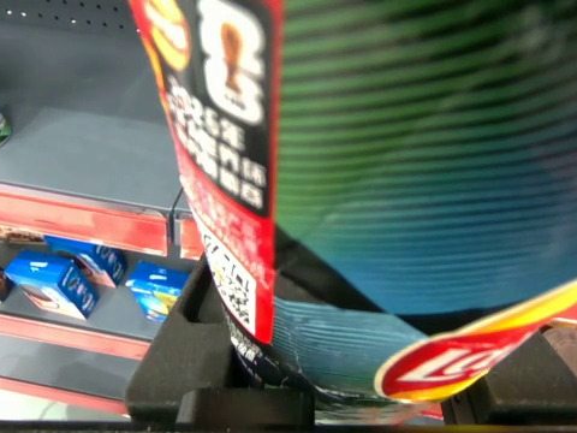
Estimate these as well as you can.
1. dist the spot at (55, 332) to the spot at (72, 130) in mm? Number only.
438
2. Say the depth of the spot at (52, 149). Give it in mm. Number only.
428
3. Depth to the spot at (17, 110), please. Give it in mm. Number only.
470
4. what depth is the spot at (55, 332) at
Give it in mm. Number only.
711
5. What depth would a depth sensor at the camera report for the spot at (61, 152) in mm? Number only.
425
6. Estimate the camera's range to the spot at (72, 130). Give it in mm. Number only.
443
